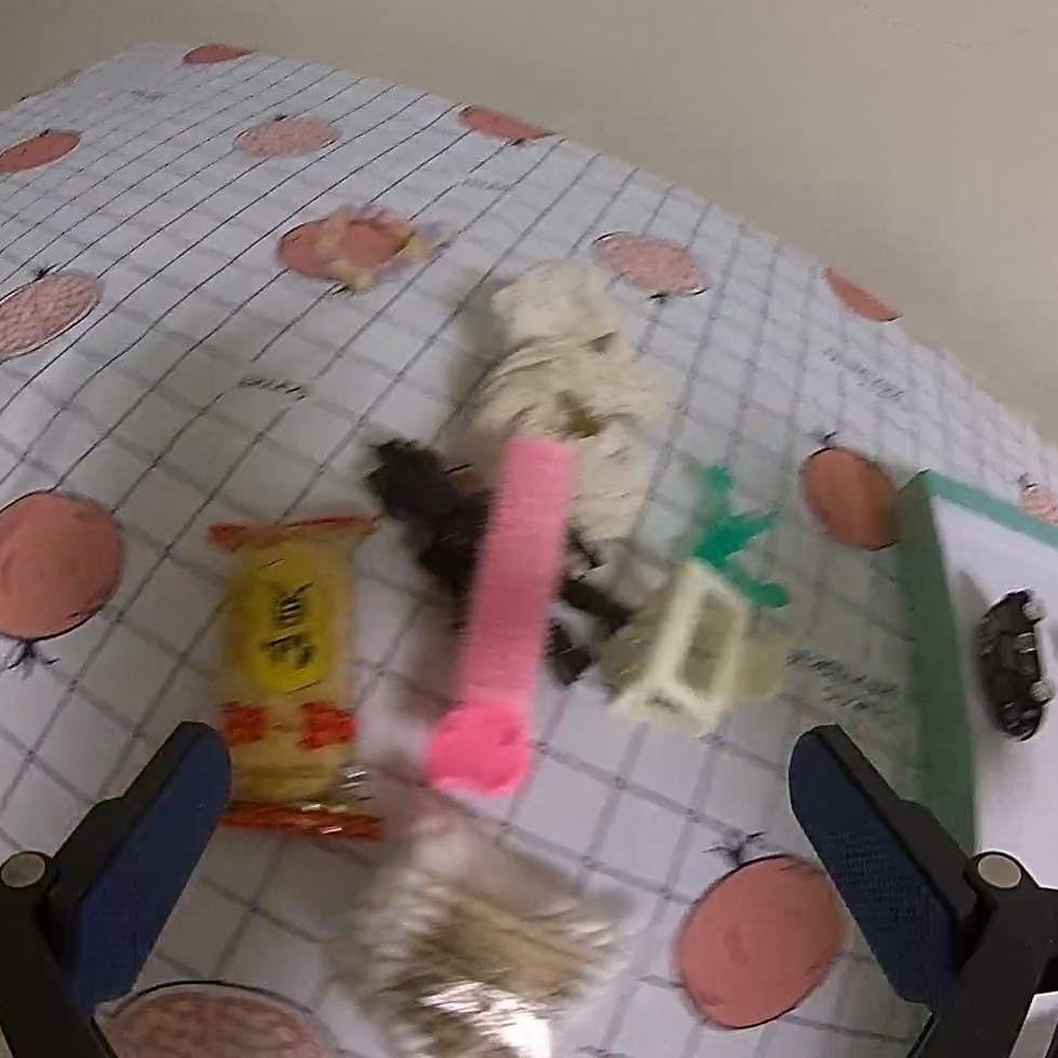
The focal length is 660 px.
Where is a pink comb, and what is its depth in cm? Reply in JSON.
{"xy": [476, 750], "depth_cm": 17.4}
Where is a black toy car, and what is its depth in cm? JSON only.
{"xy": [1007, 653], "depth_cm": 24.0}
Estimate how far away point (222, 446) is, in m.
0.240
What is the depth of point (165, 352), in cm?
25.8
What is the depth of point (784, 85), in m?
0.366
